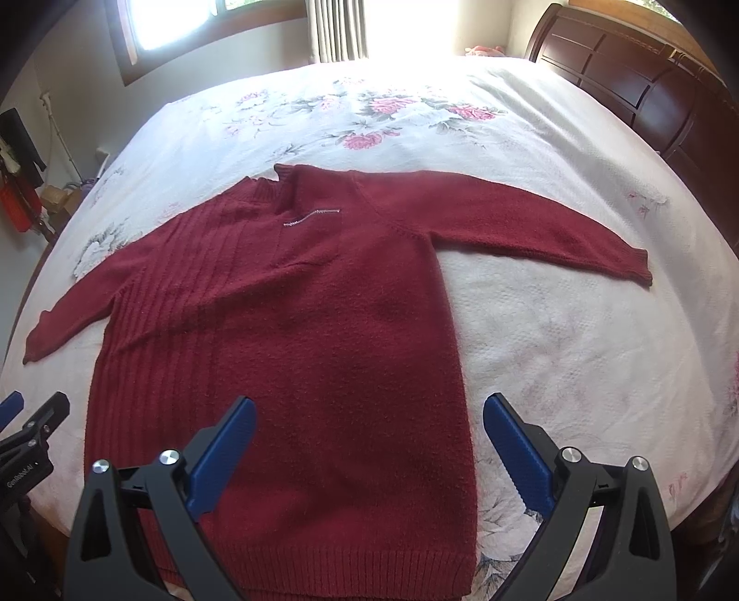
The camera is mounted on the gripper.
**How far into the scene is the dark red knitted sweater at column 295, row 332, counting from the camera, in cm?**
27.8

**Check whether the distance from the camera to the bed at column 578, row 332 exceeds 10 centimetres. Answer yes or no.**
Yes.

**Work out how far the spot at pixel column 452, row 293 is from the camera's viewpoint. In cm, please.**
28.5

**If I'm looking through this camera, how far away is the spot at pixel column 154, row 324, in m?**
0.279

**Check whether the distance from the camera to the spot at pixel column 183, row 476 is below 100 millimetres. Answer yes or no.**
Yes.

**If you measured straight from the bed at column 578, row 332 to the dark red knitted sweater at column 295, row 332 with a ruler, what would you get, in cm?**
31.0

